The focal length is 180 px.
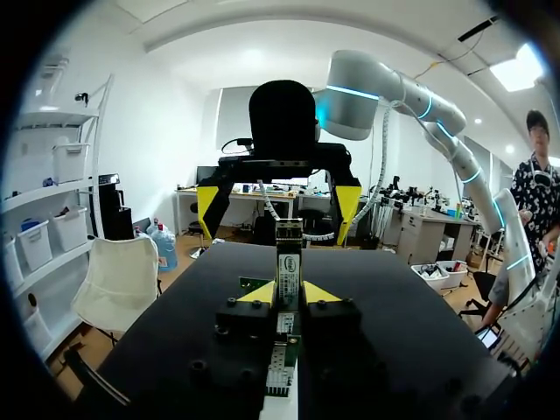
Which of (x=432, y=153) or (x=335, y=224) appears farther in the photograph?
(x=432, y=153)

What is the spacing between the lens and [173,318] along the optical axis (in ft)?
0.847

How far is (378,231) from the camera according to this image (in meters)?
2.469

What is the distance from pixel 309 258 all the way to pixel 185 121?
2971mm

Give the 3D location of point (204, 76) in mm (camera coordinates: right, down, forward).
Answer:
(-1352, -2212, 2115)

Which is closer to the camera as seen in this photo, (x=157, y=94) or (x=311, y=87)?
(x=157, y=94)

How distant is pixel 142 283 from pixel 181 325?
79.6 centimetres

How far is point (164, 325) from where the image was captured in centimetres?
23.2

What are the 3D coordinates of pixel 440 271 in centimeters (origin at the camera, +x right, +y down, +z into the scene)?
(163.4, 62.0, 140.1)

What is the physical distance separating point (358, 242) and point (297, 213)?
111.5 cm

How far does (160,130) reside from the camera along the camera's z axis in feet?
6.081

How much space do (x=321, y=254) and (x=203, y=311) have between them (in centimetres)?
42.4

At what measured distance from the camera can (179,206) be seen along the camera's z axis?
252.1 centimetres

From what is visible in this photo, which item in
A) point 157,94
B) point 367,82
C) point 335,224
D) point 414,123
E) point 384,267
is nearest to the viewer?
point 335,224

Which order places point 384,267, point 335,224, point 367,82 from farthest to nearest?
point 384,267 → point 367,82 → point 335,224

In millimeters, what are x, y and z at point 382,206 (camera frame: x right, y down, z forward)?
(1350, -102, 2391)

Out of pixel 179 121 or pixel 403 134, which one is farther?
pixel 403 134

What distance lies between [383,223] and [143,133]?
11.149ft

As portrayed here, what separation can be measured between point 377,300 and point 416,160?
10.491 feet

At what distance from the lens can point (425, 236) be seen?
151.3 cm

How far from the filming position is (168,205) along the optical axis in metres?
2.294

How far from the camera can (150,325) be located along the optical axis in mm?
216

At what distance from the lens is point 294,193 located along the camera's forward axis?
2.492 meters
